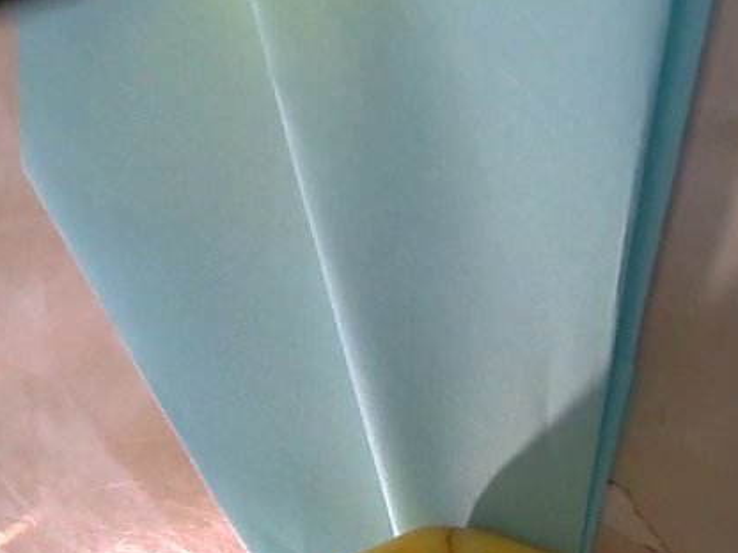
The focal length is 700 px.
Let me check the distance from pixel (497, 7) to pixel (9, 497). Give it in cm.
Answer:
Close to 15 centimeters.
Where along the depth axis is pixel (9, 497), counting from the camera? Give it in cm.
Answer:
Around 16 centimeters.
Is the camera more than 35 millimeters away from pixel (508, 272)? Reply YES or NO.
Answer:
YES
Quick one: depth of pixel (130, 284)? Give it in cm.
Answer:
Pixel (130, 284) sits about 12 centimeters away.
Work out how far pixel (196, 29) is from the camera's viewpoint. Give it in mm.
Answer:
Pixel (196, 29) sits about 96 millimeters away.
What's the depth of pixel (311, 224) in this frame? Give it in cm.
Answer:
It's about 9 centimeters away.
